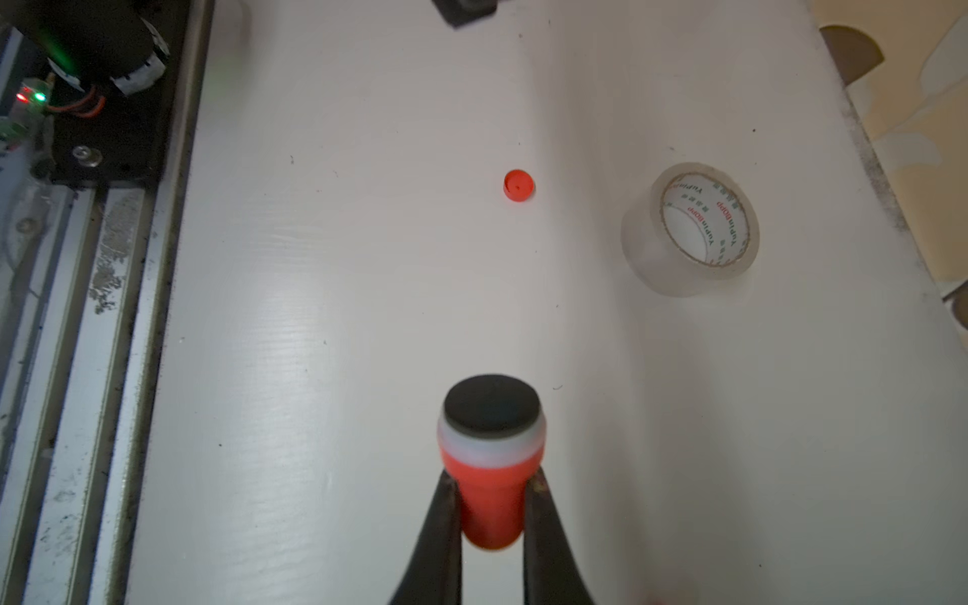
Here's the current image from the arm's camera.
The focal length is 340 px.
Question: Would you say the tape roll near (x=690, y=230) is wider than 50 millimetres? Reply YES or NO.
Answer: YES

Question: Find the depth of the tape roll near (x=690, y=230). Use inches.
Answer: Approx. 11.9 inches

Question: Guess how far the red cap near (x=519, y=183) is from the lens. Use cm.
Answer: Approx. 29.4 centimetres

